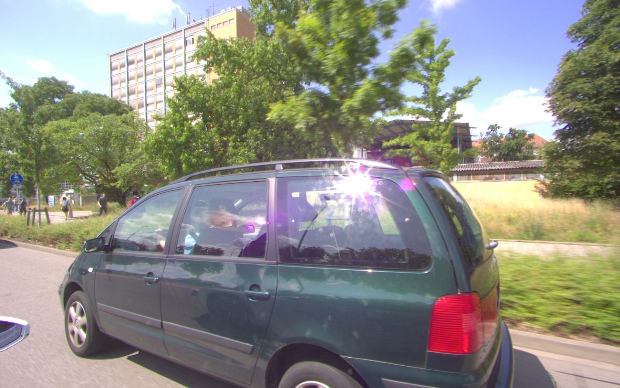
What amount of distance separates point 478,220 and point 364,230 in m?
1.14

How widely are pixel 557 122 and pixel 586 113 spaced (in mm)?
1130

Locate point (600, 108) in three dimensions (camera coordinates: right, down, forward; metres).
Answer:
(10.62, -3.20, 11.60)

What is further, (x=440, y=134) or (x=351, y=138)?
(x=440, y=134)

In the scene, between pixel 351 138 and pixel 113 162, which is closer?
pixel 351 138

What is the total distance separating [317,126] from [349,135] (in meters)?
0.56

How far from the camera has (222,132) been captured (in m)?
19.8

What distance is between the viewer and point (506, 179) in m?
21.9

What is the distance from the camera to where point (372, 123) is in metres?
4.71

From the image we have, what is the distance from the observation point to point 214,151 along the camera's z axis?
16.8m

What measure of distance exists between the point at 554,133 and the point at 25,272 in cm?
1829

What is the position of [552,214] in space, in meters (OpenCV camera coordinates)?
(7.33, 0.43, 9.61)

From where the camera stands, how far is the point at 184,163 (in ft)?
52.4

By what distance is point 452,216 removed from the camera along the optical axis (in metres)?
1.47

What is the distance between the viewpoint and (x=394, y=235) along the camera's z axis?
3117 mm

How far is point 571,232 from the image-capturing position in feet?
27.6

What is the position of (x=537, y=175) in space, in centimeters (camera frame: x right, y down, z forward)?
(1512, -159, 2108)

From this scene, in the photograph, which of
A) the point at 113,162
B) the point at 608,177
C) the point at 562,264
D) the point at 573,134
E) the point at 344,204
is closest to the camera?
the point at 344,204

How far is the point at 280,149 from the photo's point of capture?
58.8ft

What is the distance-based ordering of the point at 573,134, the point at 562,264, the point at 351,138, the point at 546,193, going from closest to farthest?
the point at 562,264
the point at 351,138
the point at 573,134
the point at 546,193

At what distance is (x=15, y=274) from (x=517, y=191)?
25.3 m

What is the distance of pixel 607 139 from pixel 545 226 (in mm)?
5483
